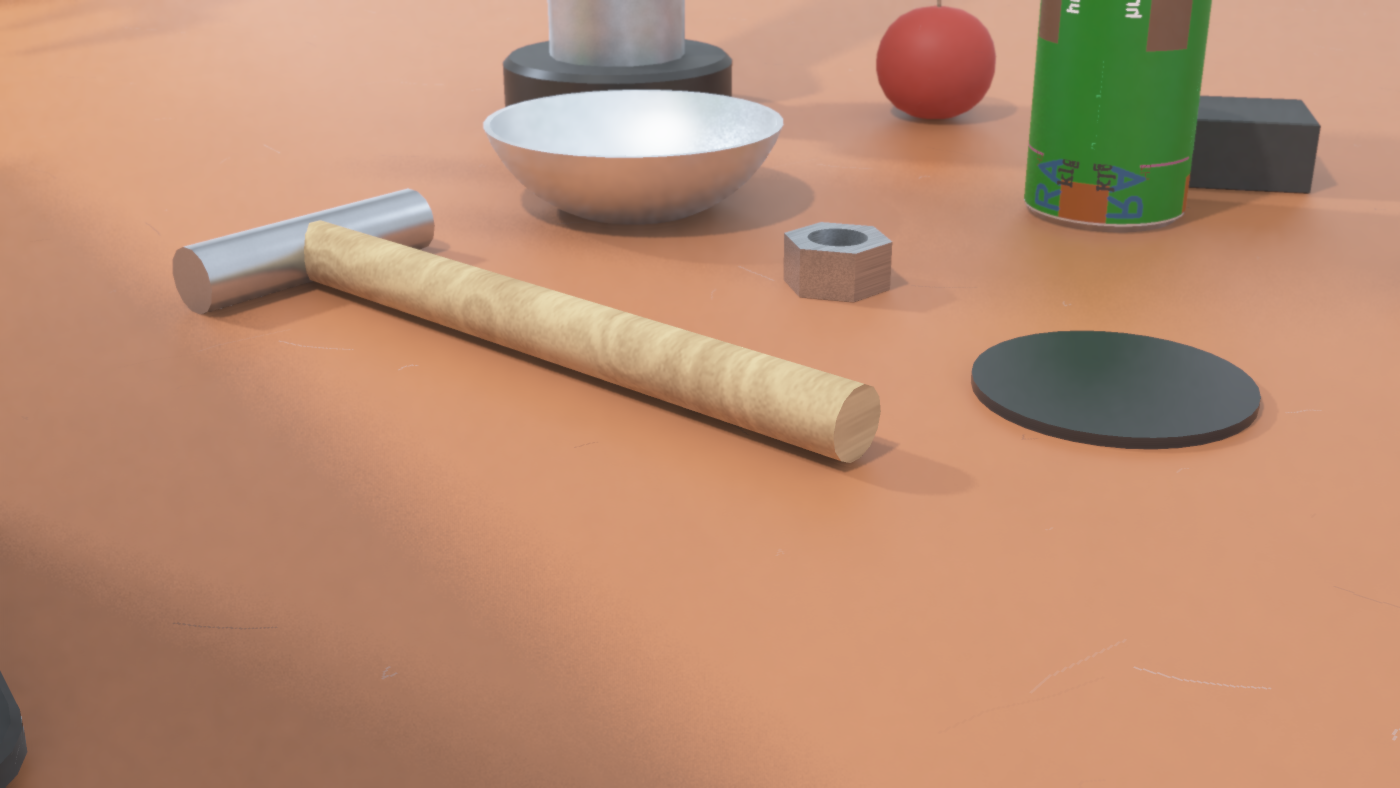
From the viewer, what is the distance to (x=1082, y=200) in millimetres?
682

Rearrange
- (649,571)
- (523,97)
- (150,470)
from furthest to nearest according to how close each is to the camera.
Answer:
(523,97) > (150,470) > (649,571)

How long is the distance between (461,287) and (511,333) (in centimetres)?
3.1

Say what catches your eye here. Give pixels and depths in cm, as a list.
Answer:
- hammer (528, 320): 52.9 cm
- bowl (633, 134): 77.3 cm

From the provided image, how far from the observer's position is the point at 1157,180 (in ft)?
2.219

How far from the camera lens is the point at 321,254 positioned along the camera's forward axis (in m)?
0.600

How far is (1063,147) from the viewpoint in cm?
68.0

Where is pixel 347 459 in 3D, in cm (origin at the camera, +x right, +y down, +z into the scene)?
(-10.9, 2.0, 46.8)

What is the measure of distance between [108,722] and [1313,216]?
0.581 meters

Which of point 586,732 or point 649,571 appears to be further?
point 649,571

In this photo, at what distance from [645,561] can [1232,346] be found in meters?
0.263

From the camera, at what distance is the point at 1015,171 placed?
0.787 m

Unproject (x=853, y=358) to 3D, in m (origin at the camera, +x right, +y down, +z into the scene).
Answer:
(0.055, -0.013, 0.545)

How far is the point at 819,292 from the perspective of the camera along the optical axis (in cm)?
60.2

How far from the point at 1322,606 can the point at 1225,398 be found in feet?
0.415

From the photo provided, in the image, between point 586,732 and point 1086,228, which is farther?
point 1086,228

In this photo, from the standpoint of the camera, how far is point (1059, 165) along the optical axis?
684mm

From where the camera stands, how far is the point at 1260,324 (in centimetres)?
57.7
